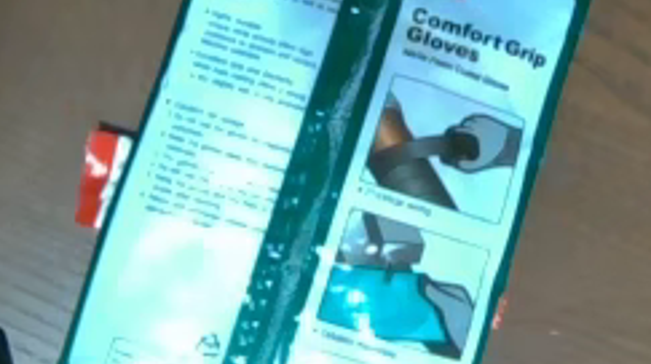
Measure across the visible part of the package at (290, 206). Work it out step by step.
Real size ~ 13.3 cm
Edges: (131, 157), (504, 274)
Apparent size = sqrt((504 - 131)**2 + (274 - 157)**2) = 391 px
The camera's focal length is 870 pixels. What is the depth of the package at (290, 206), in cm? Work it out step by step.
Distance = focal length * real size / apparent size = 870 * 13.3 / 391 = 29.6 cm
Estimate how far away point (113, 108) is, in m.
0.31
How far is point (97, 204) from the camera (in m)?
0.31
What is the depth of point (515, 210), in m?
0.30
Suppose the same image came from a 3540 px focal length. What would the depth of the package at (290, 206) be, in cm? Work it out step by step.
Distance = focal length * real size / apparent size = 3540 * 13.3 / 391 = 120.4 cm
